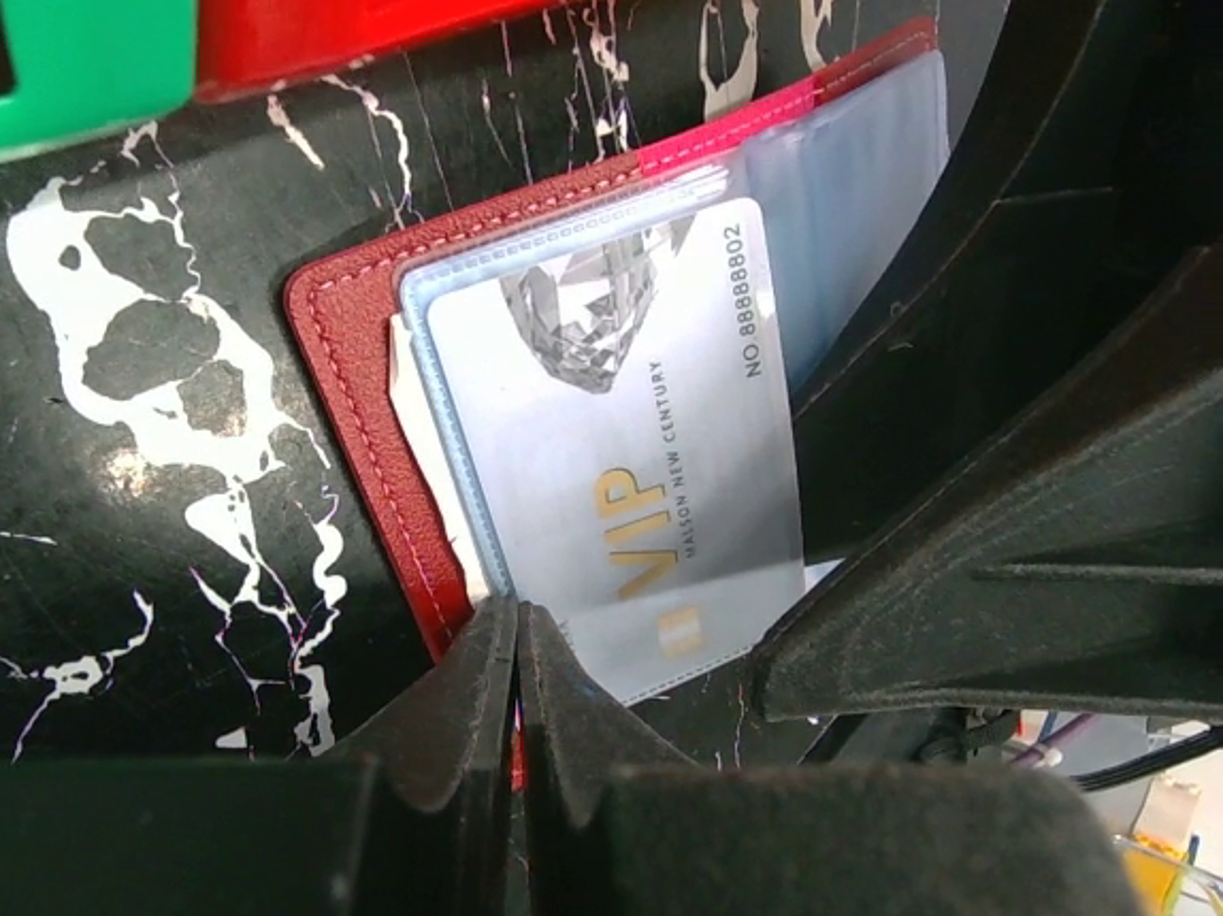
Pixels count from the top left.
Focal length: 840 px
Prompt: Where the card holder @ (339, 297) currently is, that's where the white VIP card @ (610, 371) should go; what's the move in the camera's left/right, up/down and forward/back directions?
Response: Left: 0.040 m / up: 0.008 m / back: 0.015 m.

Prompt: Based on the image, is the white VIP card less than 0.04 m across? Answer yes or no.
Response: No.

